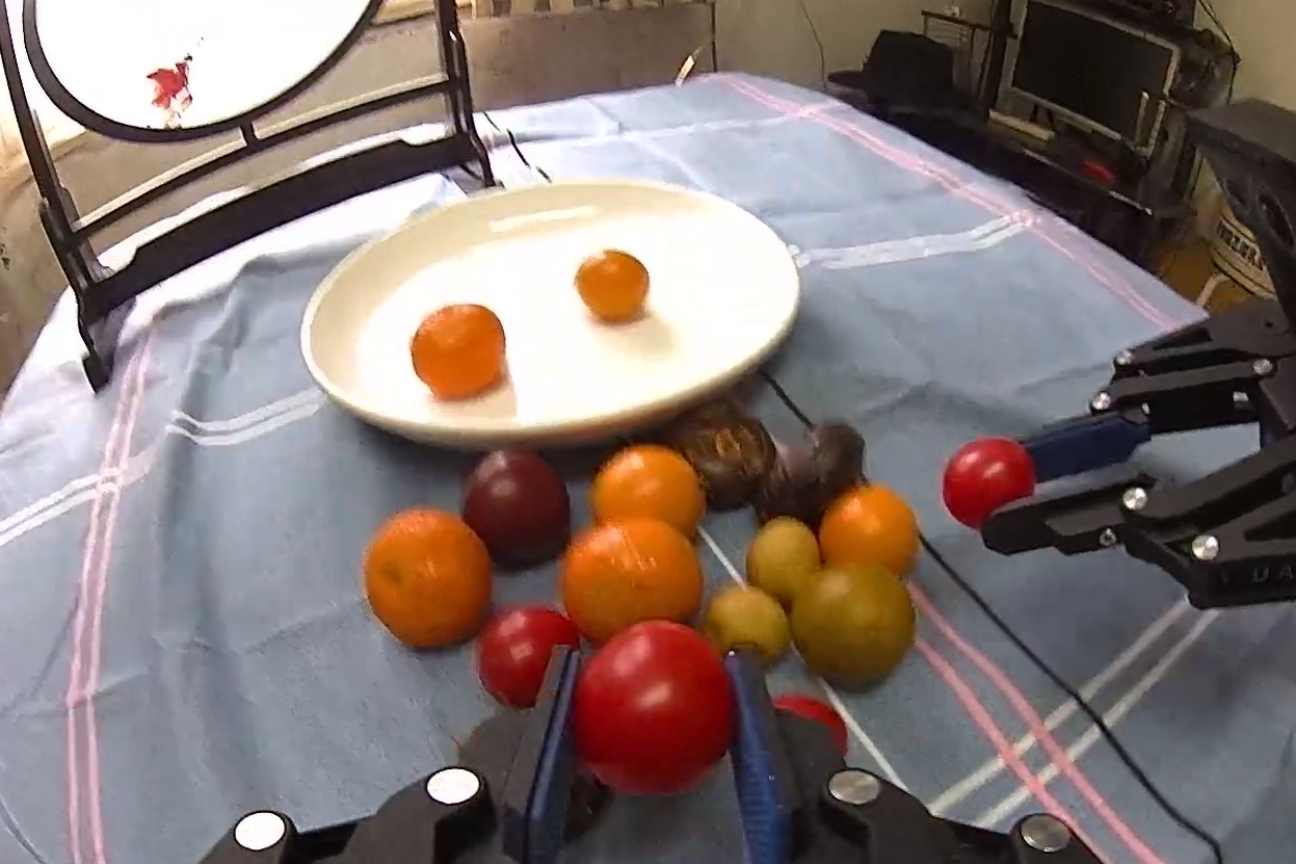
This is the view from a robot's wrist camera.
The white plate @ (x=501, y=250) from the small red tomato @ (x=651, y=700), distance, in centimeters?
They're about 35 cm apart.

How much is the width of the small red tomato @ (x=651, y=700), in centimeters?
It's about 3 cm across.

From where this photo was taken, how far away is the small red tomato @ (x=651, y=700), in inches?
Around 4 in.

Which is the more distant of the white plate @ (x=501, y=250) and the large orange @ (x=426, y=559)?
I think the white plate.

